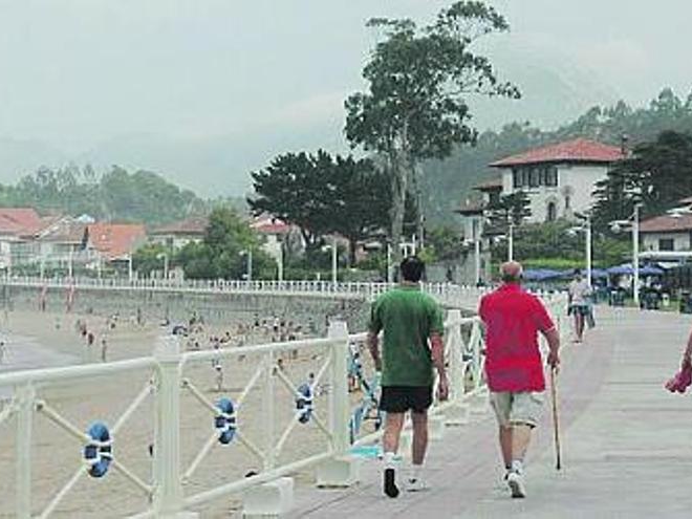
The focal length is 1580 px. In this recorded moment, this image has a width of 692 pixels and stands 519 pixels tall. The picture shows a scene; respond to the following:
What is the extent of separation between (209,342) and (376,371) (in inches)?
2585

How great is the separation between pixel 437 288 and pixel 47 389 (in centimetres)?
5550

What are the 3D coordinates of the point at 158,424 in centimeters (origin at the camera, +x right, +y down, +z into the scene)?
(-106, 94, 896)

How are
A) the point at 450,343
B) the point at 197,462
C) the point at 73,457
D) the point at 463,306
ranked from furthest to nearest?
the point at 463,306
the point at 450,343
the point at 197,462
the point at 73,457

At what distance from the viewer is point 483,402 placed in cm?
1846

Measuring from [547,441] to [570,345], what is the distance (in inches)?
787

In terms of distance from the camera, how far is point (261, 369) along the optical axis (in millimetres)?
10393

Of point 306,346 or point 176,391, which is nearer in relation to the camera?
point 176,391

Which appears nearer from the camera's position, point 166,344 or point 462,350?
point 166,344

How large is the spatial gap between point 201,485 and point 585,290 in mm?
29274

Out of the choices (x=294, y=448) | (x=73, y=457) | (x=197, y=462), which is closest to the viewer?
(x=73, y=457)

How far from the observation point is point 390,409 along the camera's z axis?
11.1 m

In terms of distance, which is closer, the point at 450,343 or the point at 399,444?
the point at 399,444

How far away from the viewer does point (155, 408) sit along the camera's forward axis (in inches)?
351

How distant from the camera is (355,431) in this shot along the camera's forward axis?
44.5ft

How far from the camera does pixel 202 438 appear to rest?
9.67 m

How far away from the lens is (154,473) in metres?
9.04

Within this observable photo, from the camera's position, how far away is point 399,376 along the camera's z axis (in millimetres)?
11069

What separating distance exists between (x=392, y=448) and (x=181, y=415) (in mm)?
2058

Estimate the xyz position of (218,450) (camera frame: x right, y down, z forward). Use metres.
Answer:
(-0.80, 1.20, 9.91)

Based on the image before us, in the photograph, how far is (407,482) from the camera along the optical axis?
11491 mm

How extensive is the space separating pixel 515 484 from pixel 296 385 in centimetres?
172

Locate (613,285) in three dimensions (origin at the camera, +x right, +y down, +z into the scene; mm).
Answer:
(13394, 1311, 78706)
